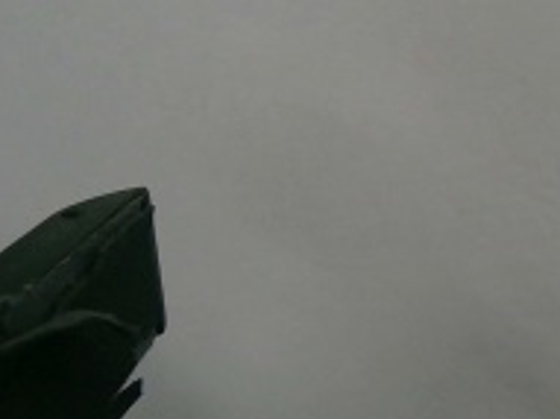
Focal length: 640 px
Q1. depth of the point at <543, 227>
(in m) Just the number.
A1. 0.167

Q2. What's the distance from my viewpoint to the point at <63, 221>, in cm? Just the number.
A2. 8.6

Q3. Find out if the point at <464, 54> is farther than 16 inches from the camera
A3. No.

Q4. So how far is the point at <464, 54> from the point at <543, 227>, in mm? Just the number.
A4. 60

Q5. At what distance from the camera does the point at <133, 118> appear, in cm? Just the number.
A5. 20.9

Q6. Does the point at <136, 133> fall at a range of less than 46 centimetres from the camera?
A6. Yes.

